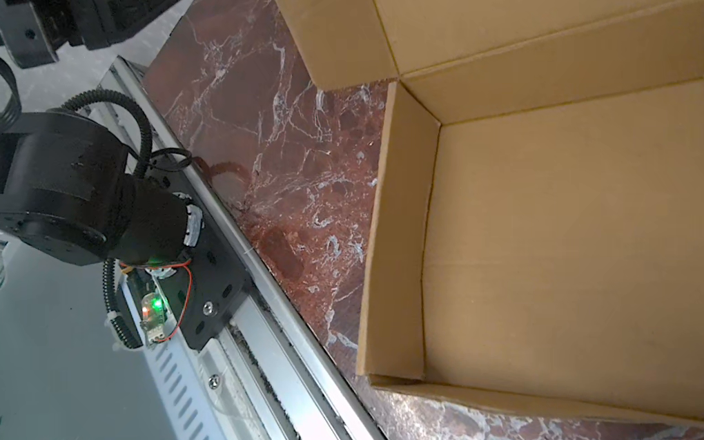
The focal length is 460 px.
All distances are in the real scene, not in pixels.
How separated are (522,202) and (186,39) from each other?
41.7 cm

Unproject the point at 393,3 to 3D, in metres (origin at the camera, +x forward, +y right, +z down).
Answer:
(0.232, 0.020, -0.098)

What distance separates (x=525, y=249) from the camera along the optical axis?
0.819 ft

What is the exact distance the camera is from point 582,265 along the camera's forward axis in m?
0.232

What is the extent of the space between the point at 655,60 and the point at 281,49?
293 mm

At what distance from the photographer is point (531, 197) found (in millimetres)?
256

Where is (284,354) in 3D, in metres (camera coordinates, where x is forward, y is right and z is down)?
(0.314, -0.047, 0.086)

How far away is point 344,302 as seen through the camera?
30.2 cm

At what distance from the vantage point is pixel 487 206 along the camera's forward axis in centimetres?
26.9

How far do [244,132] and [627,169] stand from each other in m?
0.295

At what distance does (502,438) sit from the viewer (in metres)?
0.228

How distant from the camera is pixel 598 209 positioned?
237mm

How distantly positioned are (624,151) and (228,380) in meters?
0.281

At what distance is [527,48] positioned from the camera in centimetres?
22.8

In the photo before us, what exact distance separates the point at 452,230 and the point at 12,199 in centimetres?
26.4

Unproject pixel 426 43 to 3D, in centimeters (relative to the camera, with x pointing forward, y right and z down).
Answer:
(24.1, 3.8, -8.3)

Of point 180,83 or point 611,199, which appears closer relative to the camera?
point 611,199

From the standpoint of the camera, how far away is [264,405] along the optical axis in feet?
1.015

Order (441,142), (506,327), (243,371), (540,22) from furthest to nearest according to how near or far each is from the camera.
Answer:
(243,371) → (441,142) → (506,327) → (540,22)

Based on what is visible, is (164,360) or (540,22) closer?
(540,22)

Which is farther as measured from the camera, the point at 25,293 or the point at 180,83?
the point at 25,293

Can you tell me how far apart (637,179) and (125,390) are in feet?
1.308

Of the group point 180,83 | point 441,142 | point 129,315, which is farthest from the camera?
point 180,83
